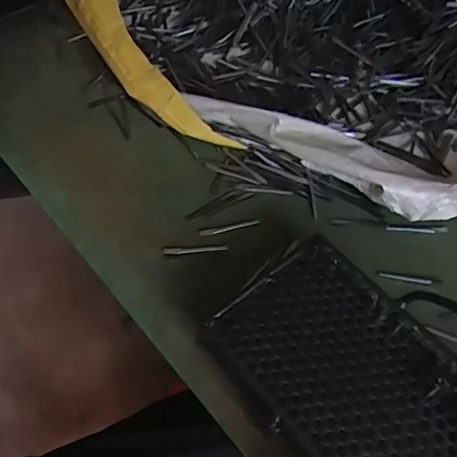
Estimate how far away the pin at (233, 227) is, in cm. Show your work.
Edges: (199, 233), (260, 222)
Physical size ≈ 6.7 cm
Apparent size = √((260 − 199)² + (233 − 222)²) = 62 px
Focal length ≈ 490 px
Distance from the camera = focal length × physical size / apparent size = 490 × 6.7 / 62 = 53.0 cm
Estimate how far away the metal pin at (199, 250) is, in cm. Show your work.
Edges: (162, 252), (227, 249)
Physical size ≈ 7.0 cm
Apparent size = √((227 − 162)² + (252 − 249)²) = 65 px
Distance from the camera = focal length × physical size / apparent size = 490 × 7.0 / 65 = 52.8 cm
